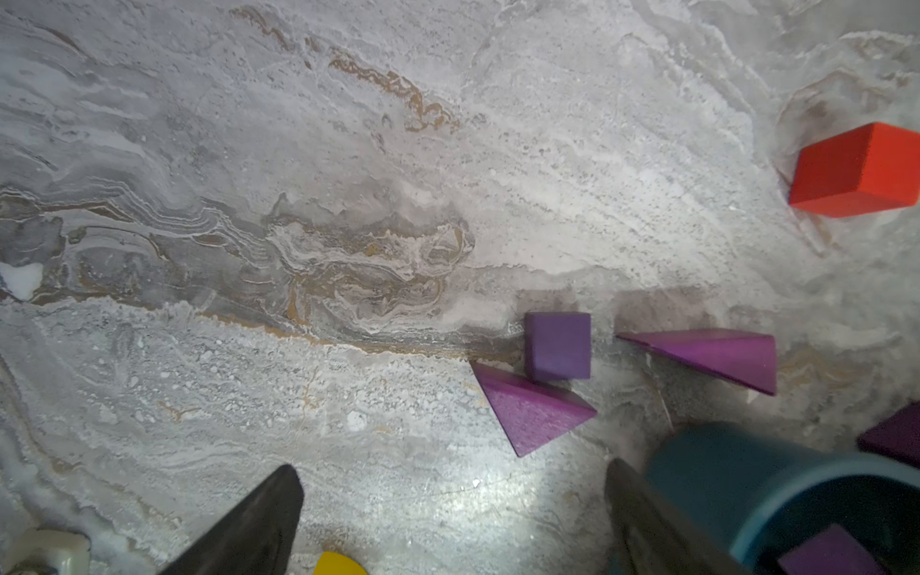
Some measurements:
Laterally, the purple cube at pixel (557, 332) lies away from the gripper tips by 5.0 centimeters to the right.
The gap between the jaw tips and the purple brick at pixel (538, 412) is about 5.8 centimeters.
In the gripper's forward direction, the gap from the tips to the purple cube at pixel (557, 332) measures 6.7 centimeters.
